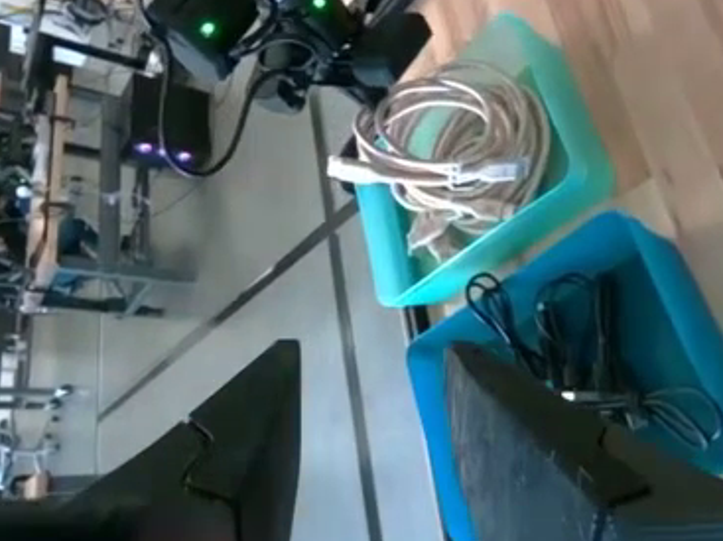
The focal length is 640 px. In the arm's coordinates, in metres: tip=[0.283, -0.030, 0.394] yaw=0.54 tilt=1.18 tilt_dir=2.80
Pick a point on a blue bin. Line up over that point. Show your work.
Blue bin: pixel (653, 351)
Where the gripper would land: right of the image
Gap right in the image ≈ -0.163 m
Gap up in the image ≈ 0.117 m
Image right, in the arm's axes = (cos(yaw), sin(yaw)) = (cos(0.54), sin(0.54)) = (0.858, 0.514)
Image up, in the arm's axes = (-sin(yaw), cos(yaw)) = (-0.514, 0.858)
Move = gap right * image right + gap up * image up = -0.163 * (0.858, 0.514) + 0.117 * (-0.514, 0.858) = (-0.200, 0.017) m
New position = tip + move = (0.283, -0.030) + (-0.200, 0.017) = (0.083, -0.013) m
Length of the move = sqrt((-0.200)^2 + 0.017^2) = 0.201 m
Lined up to begin with (within 0.02 m)? 0.201 >= 0.02, so no
